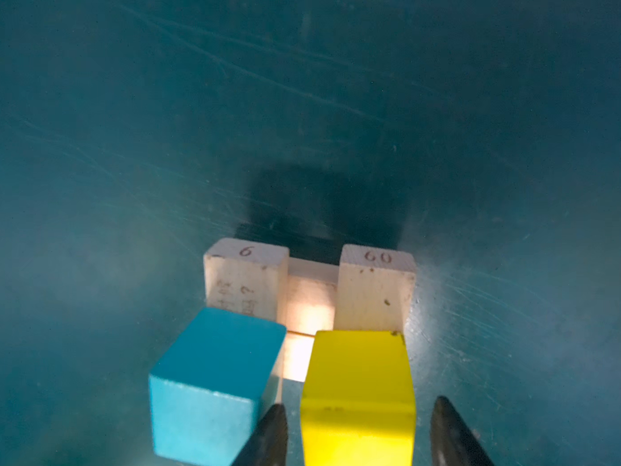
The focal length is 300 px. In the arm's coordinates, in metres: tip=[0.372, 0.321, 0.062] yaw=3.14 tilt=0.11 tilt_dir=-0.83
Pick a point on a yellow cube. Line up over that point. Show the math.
Yellow cube: at (357, 432)
Spot straight below the gripper: (347, 417)
Gap right in the picture ≈ 0.003 m
Gap up in the picture ≈ 0.010 m (measured in the arm's xy plane; from this camera angle, the point appears below the landing spot)
Picture right, in the arm's axes = (cos(yaw), sin(yaw)) = (cos(3.14), sin(3.14)) = (-1.000, 0.002)
Picture up, in the arm's axes = (-sin(yaw), cos(yaw)) = (-0.002, -1.000)
Move = gap right × picture right + gap up × picture up = 0.003 × (-1.000, 0.002) + 0.010 × (-0.002, -1.000) = (-0.003, -0.010) m
Goal = tip + move = (0.372, 0.321) + (-0.003, -0.010) = (0.369, 0.311) m
Distance to move = √((-0.003)² + (-0.010)²) = 0.010 m
Lined up before the move (within 0.02 m)? 0.010 < 0.02, so yes
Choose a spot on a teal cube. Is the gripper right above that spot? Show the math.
Teal cube: at (217, 385)
Spot straight below the gripper: (347, 417)
Gap right in the picture ≈ -0.034 m
Gap up in the picture ≈ 0.020 m
Picture right, in the arm's axes = (cos(yaw), sin(yaw)) = (cos(3.14), sin(3.14)) = (-1.000, 0.002)
Picture up, in the arm's axes = (-sin(yaw), cos(yaw)) = (-0.002, -1.000)
Move = gap right × picture right + gap up × picture up = -0.034 × (-1.000, 0.002) + 0.020 × (-0.002, -1.000) = (0.034, -0.020) m
Goal = tip + move = (0.372, 0.321) + (0.034, -0.020) = (0.406, 0.301) m
Distance to move = √(0.034² + (-0.020)²) = 0.039 m
Lined up (within 0.02 m)? 0.039 ≥ 0.02, so no
